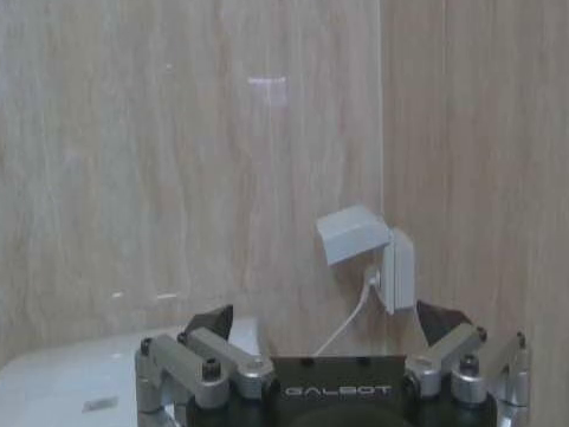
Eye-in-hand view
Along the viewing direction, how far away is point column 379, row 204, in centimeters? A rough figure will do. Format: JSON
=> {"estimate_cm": 76}
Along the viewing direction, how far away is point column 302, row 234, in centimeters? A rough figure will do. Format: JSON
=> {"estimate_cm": 76}
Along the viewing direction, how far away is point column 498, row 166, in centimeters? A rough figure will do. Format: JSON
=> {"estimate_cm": 39}
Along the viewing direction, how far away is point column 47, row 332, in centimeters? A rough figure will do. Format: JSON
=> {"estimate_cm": 75}
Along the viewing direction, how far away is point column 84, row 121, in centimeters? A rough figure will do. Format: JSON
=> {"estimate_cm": 70}
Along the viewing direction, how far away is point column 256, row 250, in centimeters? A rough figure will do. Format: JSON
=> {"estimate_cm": 76}
